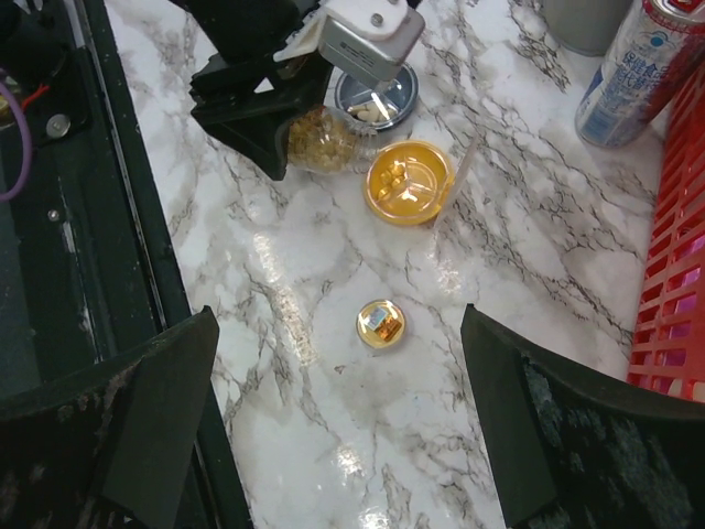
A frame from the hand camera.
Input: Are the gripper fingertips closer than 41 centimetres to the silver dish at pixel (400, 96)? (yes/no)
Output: yes
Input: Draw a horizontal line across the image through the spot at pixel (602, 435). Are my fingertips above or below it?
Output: above
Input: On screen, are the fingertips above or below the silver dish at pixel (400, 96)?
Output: below
